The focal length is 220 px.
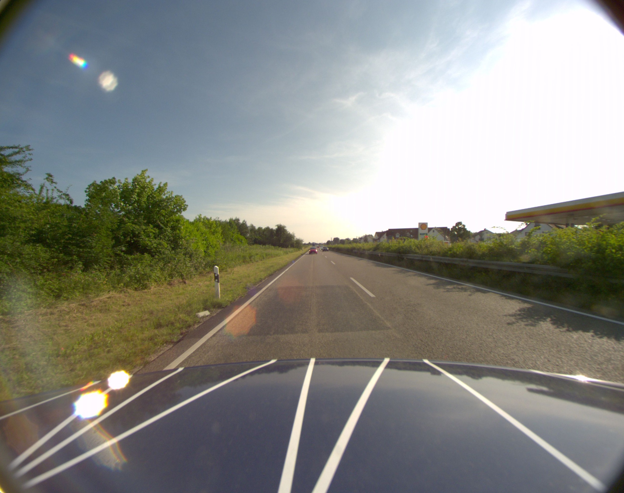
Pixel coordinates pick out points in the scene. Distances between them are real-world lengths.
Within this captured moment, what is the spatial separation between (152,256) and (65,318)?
23.4 feet

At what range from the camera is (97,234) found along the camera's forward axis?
28.8ft

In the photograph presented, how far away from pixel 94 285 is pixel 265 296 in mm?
5763

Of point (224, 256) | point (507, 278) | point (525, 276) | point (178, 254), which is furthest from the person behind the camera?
point (224, 256)

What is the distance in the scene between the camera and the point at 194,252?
1365 cm

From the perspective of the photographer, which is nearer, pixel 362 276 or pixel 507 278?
pixel 507 278

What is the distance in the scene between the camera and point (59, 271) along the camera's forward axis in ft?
24.5

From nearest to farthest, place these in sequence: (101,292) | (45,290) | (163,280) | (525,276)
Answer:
(45,290) < (525,276) < (101,292) < (163,280)

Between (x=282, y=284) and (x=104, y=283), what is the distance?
20.2ft

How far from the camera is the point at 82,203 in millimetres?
9376

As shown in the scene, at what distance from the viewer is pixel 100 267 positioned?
28.3 ft

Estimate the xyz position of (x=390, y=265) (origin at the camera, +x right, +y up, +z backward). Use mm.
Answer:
(5495, -1212, -15663)

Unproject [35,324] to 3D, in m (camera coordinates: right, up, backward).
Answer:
(-6.68, -1.82, -5.28)

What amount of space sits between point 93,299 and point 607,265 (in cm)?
1354

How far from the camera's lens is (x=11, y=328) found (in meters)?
4.81

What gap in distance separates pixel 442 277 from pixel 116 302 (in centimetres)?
1297

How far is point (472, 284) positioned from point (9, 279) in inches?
577

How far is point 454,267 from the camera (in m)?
10.2

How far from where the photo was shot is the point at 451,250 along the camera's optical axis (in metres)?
11.1

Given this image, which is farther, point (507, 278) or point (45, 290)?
point (507, 278)

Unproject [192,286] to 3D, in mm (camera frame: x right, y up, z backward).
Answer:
(-5999, -1850, -10889)

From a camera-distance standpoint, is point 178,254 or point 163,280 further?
point 178,254

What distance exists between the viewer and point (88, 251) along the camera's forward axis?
8785 millimetres
